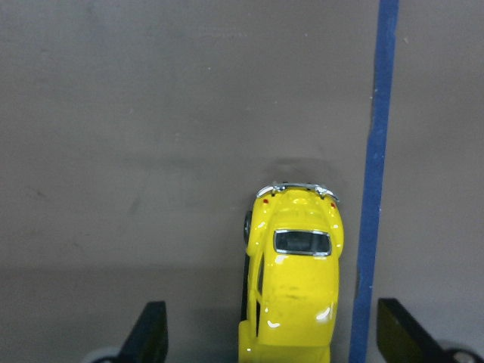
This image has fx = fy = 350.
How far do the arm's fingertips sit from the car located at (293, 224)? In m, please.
0.040 metres

